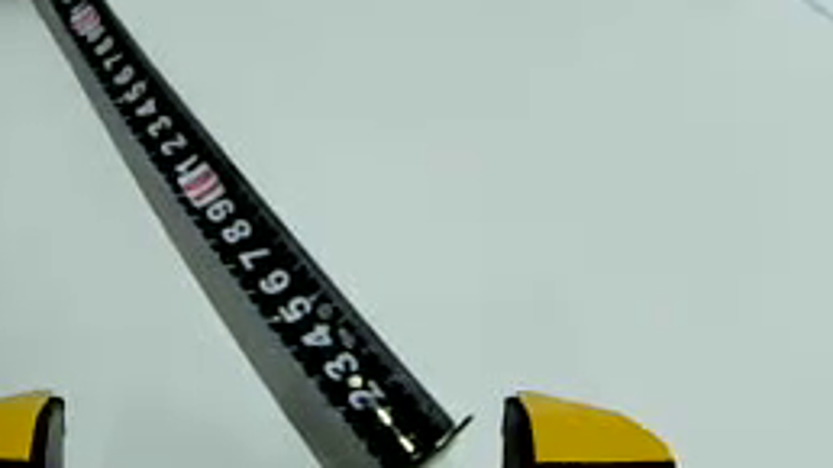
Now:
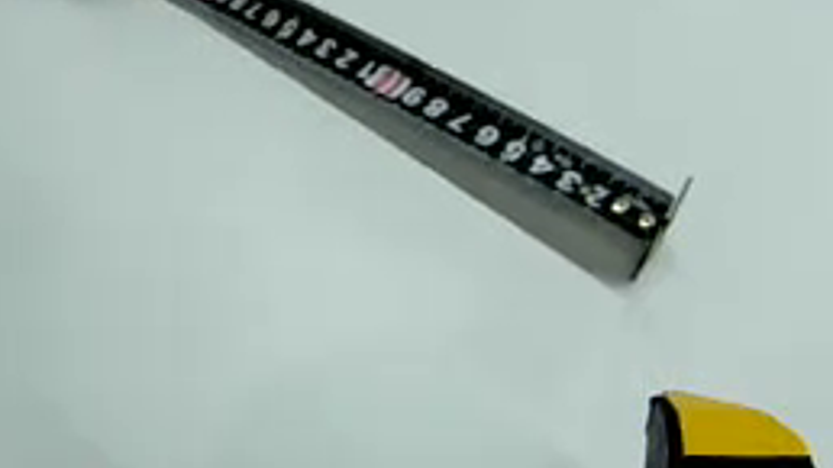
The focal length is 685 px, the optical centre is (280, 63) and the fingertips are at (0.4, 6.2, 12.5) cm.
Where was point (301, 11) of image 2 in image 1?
[151, 76]
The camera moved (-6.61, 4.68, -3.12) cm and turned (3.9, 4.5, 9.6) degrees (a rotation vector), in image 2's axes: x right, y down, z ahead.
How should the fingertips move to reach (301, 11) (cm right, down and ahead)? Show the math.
Match in image 1: (151, 76)
Lens distortion: small
Without the rotation = (151, 76) rotated by (-3.9, -4.5, -9.6) degrees = (102, 150)
Disparity in x = 102 - 301 = -199 px
Pixels from centre = 102 - 280 = -178 px
Depth = (focal length · move right - pixels from centre · move ahead) / disparity = (685 · (-6.61) - (-178) · (-3.12)) / (-199) = (-4527.85 - 555.36) / (-199) = -5083.21 / (-199) = 25.5 cm
Right of the camera = (x - centre x) · depth / focal length = (301 - 280) · 25.5 / 685 = 0.8 cm
Down from the camera = (y - centre y) · depth / focal length = (11 - 63) · 25.5 / 685 = -1.9 cm
Offset = (right, down, depth) - fingertips = (0.8, -1.9, 25.5) - (0.4, 6.2, 12.5) = (0.4, -8.1, 13.0) cm
Between the fingers? no
